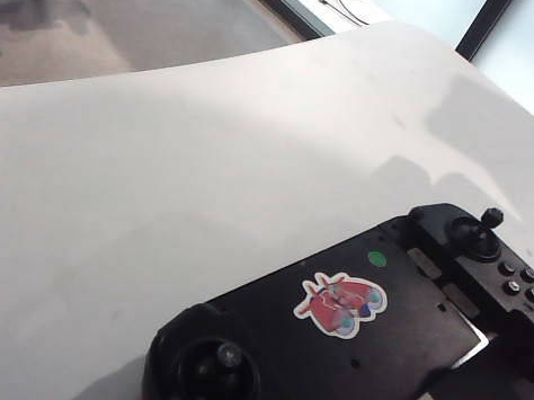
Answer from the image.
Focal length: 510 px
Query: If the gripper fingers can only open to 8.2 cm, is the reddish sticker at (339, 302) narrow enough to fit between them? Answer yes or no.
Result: Yes
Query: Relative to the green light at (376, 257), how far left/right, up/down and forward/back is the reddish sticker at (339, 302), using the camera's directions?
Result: Left 2.5 cm, then down 1.9 cm, then back 2.7 cm
